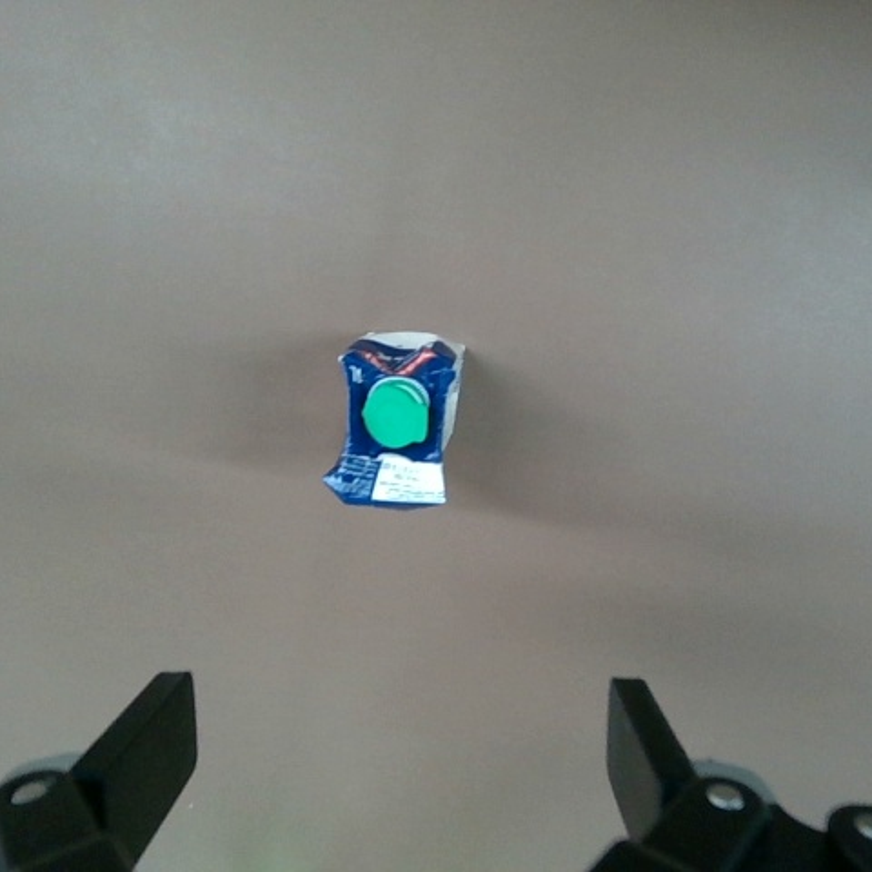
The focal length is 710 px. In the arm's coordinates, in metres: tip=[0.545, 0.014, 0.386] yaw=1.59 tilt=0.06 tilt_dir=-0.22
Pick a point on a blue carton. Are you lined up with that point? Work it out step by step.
Blue carton: pixel (404, 376)
Where the gripper would land: (435, 491)
Offset right in the image ≈ -0.015 m
Offset up in the image ≈ 0.057 m
Image right, in the arm's axes = (cos(yaw), sin(yaw)) = (cos(1.59), sin(1.59)) = (-0.019, 1.000)
Image up, in the arm's axes = (-sin(yaw), cos(yaw)) = (-1.000, -0.019)
Move = offset right × image right + offset up × image up = -0.015 × (-0.019, 1.000) + 0.057 × (-1.000, -0.019) = (-0.057, -0.016) m
Goal = tip + move = (0.545, 0.014) + (-0.057, -0.016) = (0.488, -0.002) m
Distance to move = √((-0.057)² + (-0.016)²) = 0.059 m
Lined up (within 0.02 m)? 0.059 ≥ 0.02, so no
